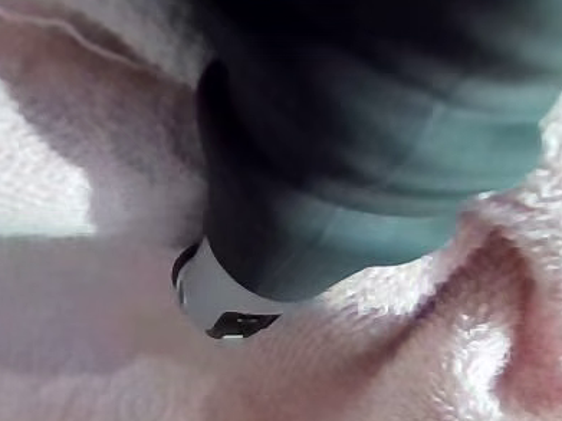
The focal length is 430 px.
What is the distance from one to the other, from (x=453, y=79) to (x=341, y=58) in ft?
0.105

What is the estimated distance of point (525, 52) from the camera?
90mm

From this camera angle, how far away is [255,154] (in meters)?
0.065

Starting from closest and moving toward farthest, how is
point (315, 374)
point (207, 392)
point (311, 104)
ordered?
point (311, 104)
point (315, 374)
point (207, 392)

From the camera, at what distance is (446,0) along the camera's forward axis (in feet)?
0.288

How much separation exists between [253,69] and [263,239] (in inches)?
1.00

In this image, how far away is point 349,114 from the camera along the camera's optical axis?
83 millimetres

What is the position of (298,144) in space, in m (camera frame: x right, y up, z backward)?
(0.002, 0.009, -0.062)

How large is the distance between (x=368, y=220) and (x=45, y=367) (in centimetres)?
13.9

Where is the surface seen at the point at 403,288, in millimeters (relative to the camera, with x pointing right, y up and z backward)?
(23, -15, -82)

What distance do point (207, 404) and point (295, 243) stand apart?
9.9 cm

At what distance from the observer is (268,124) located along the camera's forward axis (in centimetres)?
6.3

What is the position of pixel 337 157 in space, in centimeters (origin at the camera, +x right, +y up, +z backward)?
(0.9, 0.8, -6.8)

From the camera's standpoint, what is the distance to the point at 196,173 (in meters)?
0.092

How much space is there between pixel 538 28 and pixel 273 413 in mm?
113

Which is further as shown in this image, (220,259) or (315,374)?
(315,374)

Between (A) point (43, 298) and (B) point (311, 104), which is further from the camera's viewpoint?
(A) point (43, 298)

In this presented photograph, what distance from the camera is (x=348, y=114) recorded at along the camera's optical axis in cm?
8.1

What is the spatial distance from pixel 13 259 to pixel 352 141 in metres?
0.100

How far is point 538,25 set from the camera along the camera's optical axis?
8.7cm

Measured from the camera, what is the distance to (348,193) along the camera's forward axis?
65mm

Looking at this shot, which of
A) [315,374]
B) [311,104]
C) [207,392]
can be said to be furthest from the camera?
[207,392]
